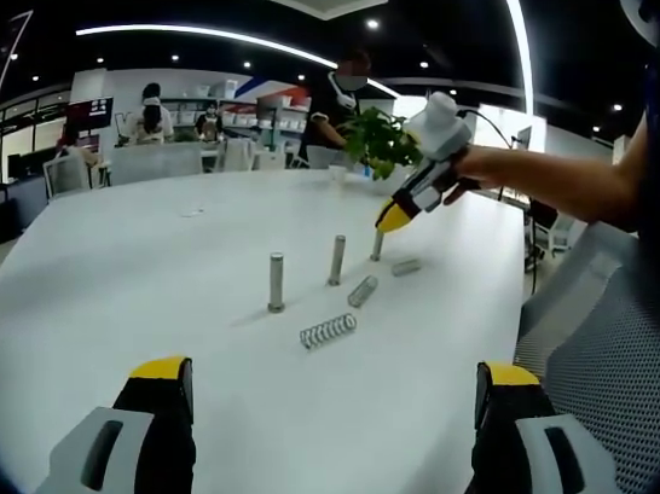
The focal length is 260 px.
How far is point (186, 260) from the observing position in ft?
0.998

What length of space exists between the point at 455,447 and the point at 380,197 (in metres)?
0.819

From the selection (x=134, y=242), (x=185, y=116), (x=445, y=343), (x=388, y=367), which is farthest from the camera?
(x=185, y=116)

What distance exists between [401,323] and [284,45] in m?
4.961

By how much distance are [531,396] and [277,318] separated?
210 mm

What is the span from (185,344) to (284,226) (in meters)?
0.321

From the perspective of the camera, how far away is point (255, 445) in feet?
0.367

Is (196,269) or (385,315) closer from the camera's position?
(385,315)

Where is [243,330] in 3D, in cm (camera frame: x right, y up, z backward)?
(-7.6, -7.3, -20.6)

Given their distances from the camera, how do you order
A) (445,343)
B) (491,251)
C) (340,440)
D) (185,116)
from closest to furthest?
(340,440), (445,343), (491,251), (185,116)

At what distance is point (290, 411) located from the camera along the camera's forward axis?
14.0cm

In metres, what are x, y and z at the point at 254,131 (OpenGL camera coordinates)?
(-1.416, 2.137, -4.246)

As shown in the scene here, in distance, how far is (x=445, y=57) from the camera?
3.185 meters

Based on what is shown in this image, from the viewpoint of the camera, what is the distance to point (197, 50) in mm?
3323

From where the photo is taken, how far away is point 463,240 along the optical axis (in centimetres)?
52.2

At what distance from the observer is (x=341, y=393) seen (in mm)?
158

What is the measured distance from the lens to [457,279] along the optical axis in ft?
1.112

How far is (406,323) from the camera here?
0.241 metres

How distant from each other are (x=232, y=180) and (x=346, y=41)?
424.5 centimetres

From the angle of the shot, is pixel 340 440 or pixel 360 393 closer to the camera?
pixel 340 440

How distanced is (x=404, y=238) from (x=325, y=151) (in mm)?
1142

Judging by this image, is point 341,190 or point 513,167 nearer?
point 513,167

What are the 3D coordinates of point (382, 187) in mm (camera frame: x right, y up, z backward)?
(189, 214, -894)
